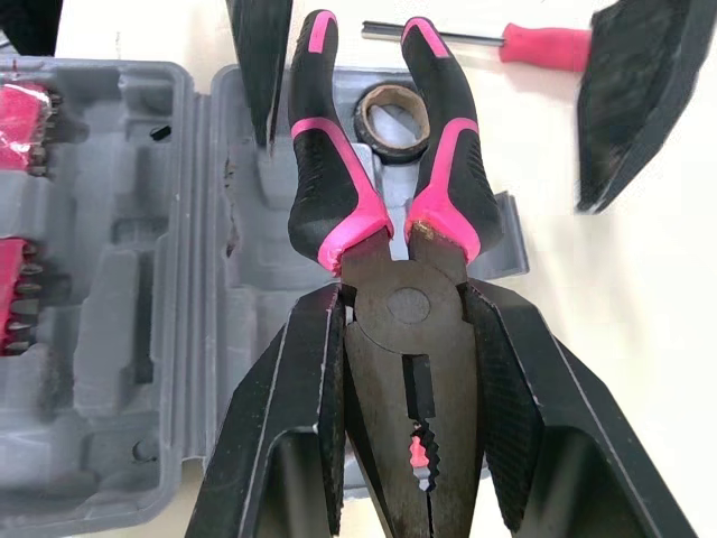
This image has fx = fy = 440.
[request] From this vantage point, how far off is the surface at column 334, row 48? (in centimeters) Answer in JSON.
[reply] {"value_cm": 13}
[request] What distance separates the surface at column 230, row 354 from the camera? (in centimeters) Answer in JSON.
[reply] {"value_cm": 18}
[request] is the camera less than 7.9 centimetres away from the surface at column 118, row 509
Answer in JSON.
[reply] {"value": false}
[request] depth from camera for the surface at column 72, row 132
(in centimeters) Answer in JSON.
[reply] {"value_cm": 20}
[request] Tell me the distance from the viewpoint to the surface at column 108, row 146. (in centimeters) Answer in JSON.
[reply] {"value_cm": 21}
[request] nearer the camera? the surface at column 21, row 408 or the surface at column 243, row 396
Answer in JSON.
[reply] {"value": "surface at column 243, row 396"}
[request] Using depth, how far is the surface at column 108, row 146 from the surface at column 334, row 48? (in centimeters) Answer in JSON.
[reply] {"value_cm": 13}
